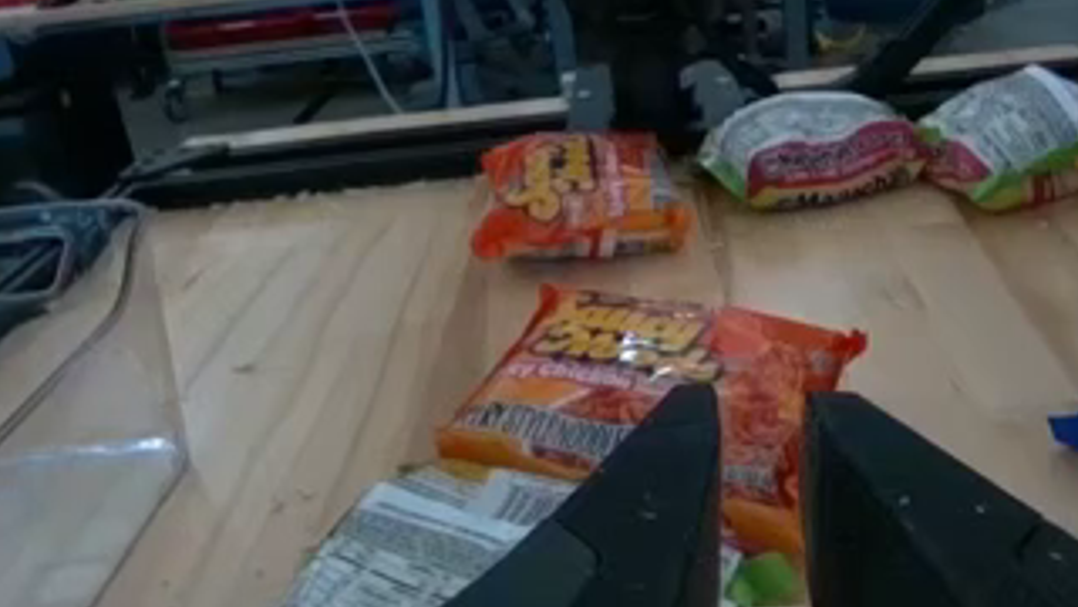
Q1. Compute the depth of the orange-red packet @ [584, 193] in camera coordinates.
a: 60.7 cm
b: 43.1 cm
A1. a

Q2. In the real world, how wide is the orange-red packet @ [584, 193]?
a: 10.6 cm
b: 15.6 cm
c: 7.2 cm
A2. a

